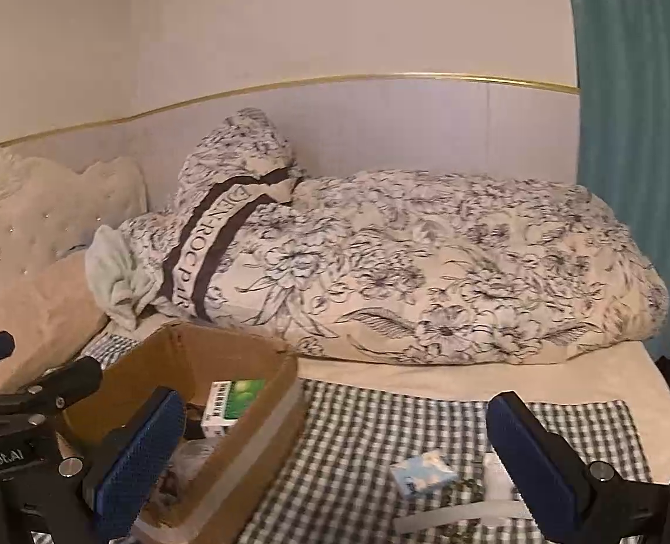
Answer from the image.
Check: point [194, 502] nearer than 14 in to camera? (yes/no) Yes.
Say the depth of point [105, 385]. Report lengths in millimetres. 398 mm.
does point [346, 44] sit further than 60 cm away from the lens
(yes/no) Yes.
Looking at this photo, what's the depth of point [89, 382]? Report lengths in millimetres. Estimated at 139 mm.
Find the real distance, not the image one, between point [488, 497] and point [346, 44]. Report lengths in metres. Just about 1.366 m.
